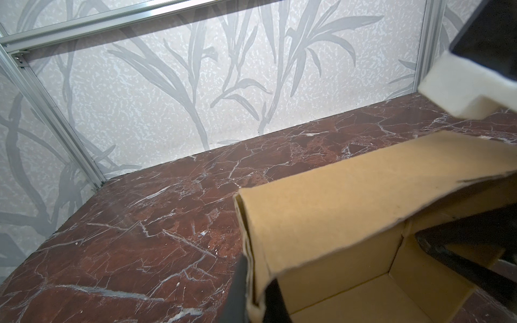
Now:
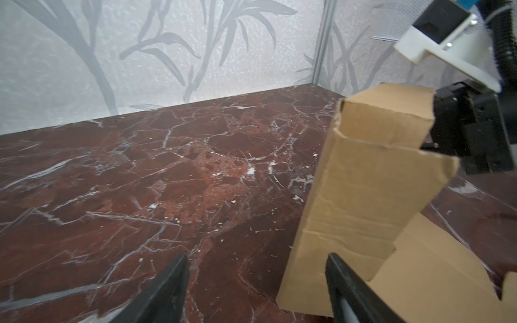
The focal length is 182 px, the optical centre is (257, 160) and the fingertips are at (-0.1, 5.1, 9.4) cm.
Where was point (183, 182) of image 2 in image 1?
[233, 212]
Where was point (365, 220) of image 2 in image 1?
out of view
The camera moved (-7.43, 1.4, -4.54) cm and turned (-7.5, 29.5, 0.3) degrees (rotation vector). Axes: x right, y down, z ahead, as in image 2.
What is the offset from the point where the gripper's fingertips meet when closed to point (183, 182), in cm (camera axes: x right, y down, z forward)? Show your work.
Same point in image 1: (233, 212)
Lens distortion: small
Corrected for the turn = (233, 212) rotated by (7.5, -29.5, -0.3) degrees = (123, 196)
Shift in x = 123 - 183 = -60 px
Pixels from centre = 123 - 257 = -134 px
Depth = (focal length * move right - pixels from centre * move ahead) / shift = (182 * (-7.43) - (-134) * (-4.54)) / (-60) = (-1352.26 - 608.36) / (-60) = -1960.62 / (-60) = 32.7 cm
Right of the camera ~ -13.3 cm
Down from the camera ~ 3.6 cm
From the fingertips = (right, down, depth) - fingertips = (-13.3, 3.6, 32.7) - (-0.1, 5.1, 9.4) = (-13.2, -1.5, 23.3) cm
Is that point where the fingertips would close? no
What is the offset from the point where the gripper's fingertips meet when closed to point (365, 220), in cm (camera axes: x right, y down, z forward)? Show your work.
Same point in image 1: out of view, so can't triangulate
Depth ~ 9.6 cm
Right of the camera ~ 5.7 cm
Down from the camera ~ 3.0 cm
From the fingertips = (right, down, depth) - fingertips = (5.7, 3.0, 9.6) - (-0.1, 5.1, 9.4) = (5.8, -2.1, 0.2) cm
Is that point where the fingertips would close? no
